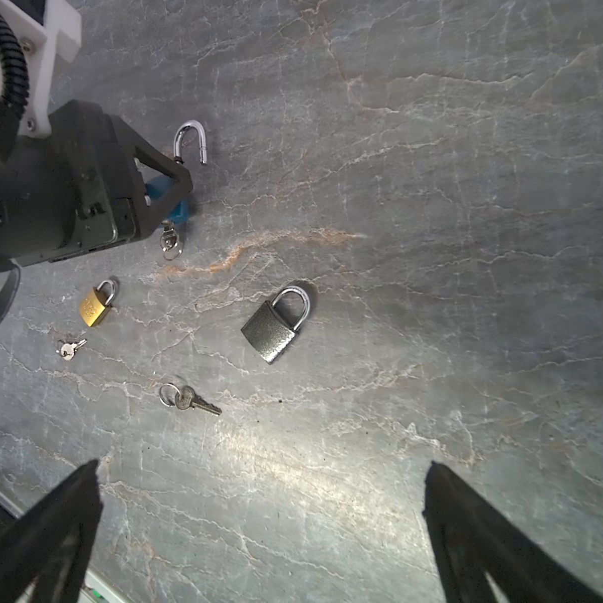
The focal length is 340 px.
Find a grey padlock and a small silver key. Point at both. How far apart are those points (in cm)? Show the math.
Grey padlock: pixel (267, 329), depth ≈ 22.9 cm
Small silver key: pixel (70, 348), depth ≈ 32.4 cm
Difference across the image ≈ 19.0 cm
Depth difference = 32.4 - 22.9 = 9.5 cm
Distance = √(difference across the image² + depth difference²) = √(19.0² + 9.5²) = 21.2 cm
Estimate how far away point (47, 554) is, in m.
0.079
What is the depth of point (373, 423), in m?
0.209
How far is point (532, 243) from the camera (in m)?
0.185
